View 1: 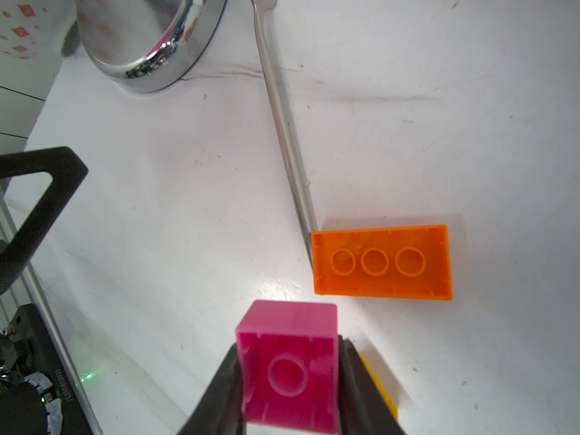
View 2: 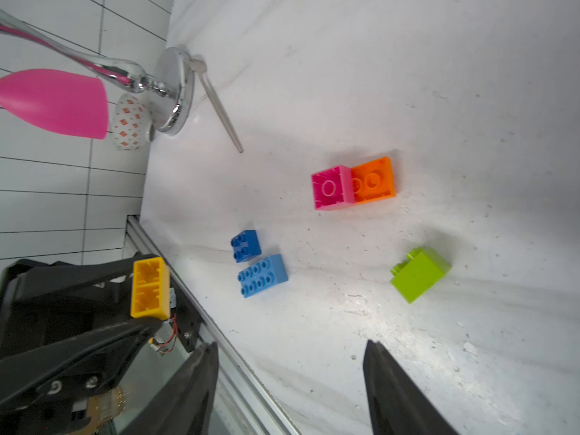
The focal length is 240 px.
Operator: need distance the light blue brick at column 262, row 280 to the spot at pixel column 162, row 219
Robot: The real-world distance between the light blue brick at column 262, row 280 and the spot at pixel column 162, row 219 is approximately 33.3 centimeters.
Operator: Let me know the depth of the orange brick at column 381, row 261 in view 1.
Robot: The orange brick at column 381, row 261 in view 1 sits 12.0 centimeters from the camera.
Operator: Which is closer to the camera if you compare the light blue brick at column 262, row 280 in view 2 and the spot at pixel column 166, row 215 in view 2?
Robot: The light blue brick at column 262, row 280 in view 2 and the spot at pixel column 166, row 215 in view 2 differ in depth, and the closer of them is the light blue brick at column 262, row 280 in view 2.
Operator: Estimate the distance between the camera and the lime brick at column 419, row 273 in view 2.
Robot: The camera's distance to the lime brick at column 419, row 273 in view 2 comes out to 16.5 centimeters.
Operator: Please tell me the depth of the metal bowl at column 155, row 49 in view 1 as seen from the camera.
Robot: The depth of the metal bowl at column 155, row 49 in view 1 is 17.5 centimeters.
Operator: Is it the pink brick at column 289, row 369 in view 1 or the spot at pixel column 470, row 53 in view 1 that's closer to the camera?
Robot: Of the spot at pixel column 470, row 53 in view 1 and the pink brick at column 289, row 369 in view 1, the one nearer the lens is the pink brick at column 289, row 369 in view 1.
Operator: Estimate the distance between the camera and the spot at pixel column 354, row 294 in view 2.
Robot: Seen from the camera, the spot at pixel column 354, row 294 in view 2 lies at a depth of 23.0 centimeters.
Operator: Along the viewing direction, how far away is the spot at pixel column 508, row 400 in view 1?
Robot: In camera coordinates, the spot at pixel column 508, row 400 in view 1 has a depth of 11.1 centimeters.
